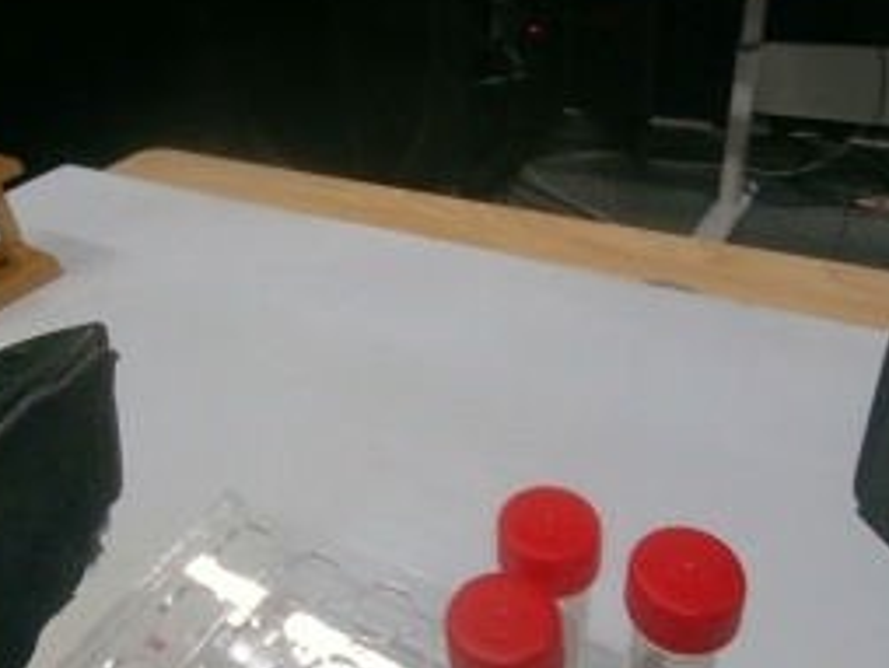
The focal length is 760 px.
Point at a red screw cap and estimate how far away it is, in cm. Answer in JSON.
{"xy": [505, 634], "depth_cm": 13.0}
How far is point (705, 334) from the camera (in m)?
0.397
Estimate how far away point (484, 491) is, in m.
0.323
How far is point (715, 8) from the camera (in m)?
1.957
